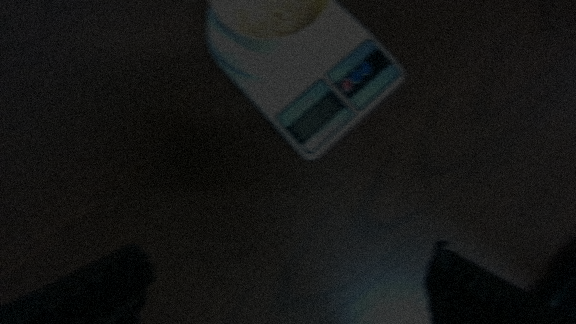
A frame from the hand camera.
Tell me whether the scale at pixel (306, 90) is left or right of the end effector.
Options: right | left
right
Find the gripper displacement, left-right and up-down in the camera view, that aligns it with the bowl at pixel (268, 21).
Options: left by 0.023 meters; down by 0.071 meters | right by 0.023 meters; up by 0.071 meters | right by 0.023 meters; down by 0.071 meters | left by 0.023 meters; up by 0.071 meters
left by 0.023 meters; up by 0.071 meters
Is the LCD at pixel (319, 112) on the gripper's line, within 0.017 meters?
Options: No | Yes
No
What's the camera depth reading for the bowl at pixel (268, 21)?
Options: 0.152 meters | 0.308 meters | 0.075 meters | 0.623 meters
0.308 meters
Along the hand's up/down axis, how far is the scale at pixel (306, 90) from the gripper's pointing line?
Up by 0.002 meters
